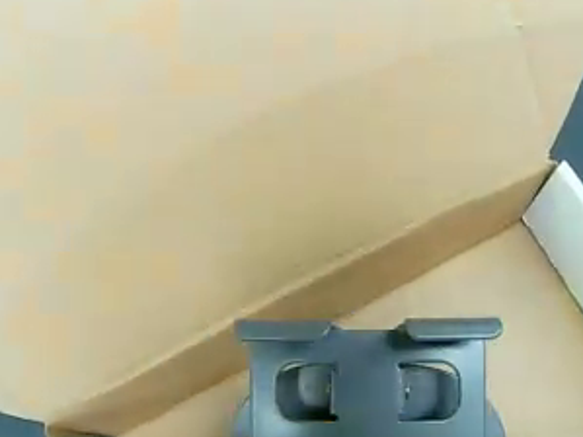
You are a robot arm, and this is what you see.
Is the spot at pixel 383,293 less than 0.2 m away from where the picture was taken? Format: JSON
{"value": true}

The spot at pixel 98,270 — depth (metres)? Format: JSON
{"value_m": 0.096}

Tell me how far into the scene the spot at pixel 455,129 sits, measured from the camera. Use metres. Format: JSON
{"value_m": 0.101}

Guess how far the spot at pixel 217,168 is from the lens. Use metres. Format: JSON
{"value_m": 0.095}

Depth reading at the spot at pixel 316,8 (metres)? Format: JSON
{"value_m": 0.087}

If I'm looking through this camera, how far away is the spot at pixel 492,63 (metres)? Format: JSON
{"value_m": 0.096}

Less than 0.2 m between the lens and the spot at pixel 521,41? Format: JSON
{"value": true}

